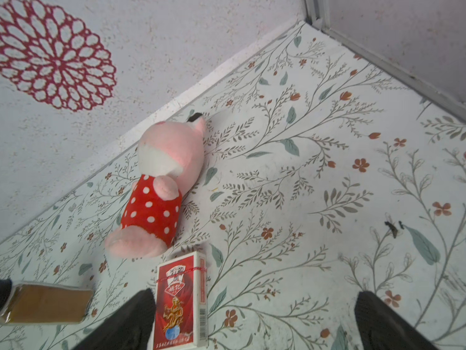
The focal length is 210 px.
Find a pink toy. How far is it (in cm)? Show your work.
Pixel: (169, 147)
Endpoints: (135, 257), (181, 123)
Span in pixels = √((181 - 135)² + (257 - 123)²) = 142 px
True span ≈ 16.4 cm
Depth = focal length × true span / span in pixels = 210 × 16.4 / 142 = 24.3 cm
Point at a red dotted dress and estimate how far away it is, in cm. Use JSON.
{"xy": [153, 213], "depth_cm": 25.4}
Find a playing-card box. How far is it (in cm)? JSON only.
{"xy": [180, 323], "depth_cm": 21.7}
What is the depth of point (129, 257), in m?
0.23
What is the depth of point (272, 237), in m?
0.24
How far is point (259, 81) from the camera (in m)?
0.38
